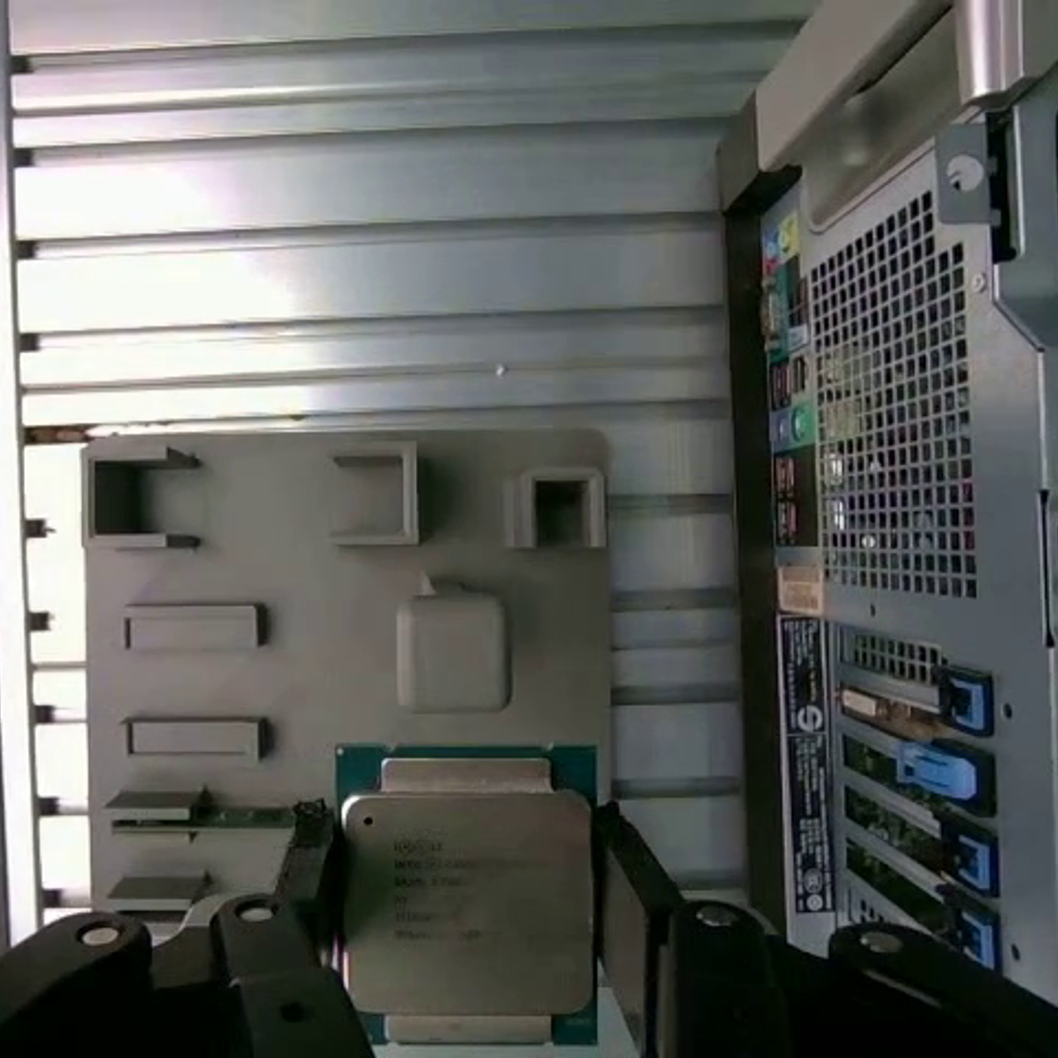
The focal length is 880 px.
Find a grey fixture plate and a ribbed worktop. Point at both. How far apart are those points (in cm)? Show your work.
Grey fixture plate: pixel (261, 574), depth ≈ 36.3 cm
Ribbed worktop: pixel (371, 221), depth ≈ 36.7 cm
Difference in the image plane ≈ 15.5 cm
Depth difference = 36.7 - 36.3 = 0.4 cm
Distance = sqrt(difference in the image plane^2 + depth difference^2) = sqrt(15.5^2 + 0.4^2) = 15.5 cm
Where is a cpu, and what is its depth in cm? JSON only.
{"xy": [468, 900], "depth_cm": 14.9}
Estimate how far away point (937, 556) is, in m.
0.24
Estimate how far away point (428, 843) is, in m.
0.15
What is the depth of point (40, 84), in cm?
37.1
